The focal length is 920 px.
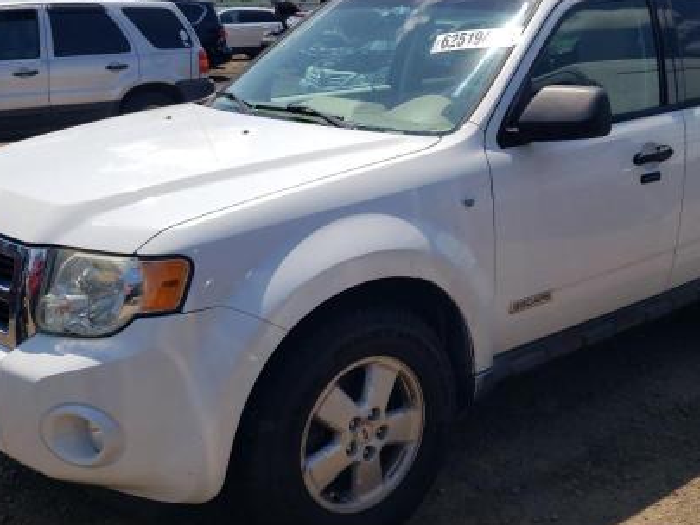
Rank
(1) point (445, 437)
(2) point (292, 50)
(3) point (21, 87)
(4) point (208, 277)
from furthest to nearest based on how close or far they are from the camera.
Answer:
(3) point (21, 87) → (2) point (292, 50) → (1) point (445, 437) → (4) point (208, 277)

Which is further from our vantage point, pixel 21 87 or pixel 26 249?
pixel 21 87

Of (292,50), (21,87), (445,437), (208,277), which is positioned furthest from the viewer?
(21,87)

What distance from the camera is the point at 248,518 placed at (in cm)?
283

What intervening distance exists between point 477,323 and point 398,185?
61 cm

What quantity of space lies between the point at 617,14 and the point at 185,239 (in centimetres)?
229

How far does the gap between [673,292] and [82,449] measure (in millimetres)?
2780

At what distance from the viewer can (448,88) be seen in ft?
11.3

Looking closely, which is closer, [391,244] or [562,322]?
[391,244]

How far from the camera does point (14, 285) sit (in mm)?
2694

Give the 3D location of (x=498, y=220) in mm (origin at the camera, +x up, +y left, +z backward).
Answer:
(151, -528, -3251)

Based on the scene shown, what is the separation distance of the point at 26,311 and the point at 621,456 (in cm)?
240

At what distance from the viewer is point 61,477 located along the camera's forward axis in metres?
2.69

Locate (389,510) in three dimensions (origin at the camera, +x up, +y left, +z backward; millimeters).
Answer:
(-832, -134, -3103)

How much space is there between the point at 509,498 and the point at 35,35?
8.35 m

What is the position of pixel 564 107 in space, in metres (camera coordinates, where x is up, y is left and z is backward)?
(0.53, -0.73, -3.11)

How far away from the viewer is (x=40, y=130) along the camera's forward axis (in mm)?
10037

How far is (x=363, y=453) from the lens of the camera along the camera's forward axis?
3.02 meters

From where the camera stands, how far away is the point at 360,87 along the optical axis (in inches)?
146

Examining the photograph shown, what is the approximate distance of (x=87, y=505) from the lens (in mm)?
3392

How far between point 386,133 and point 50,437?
5.05ft

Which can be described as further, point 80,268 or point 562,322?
point 562,322

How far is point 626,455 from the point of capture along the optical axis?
377 cm
